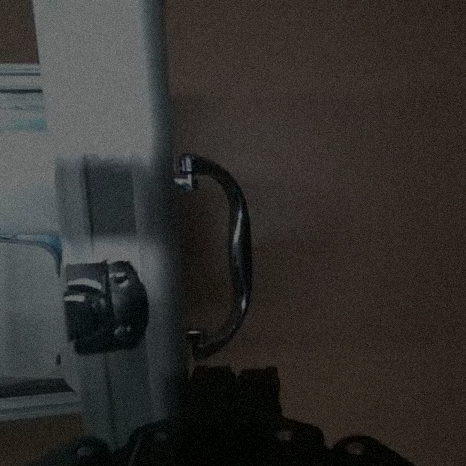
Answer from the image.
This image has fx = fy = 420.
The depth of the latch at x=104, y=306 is 14.3 centimetres.
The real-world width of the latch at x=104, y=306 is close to 2.8 centimetres.
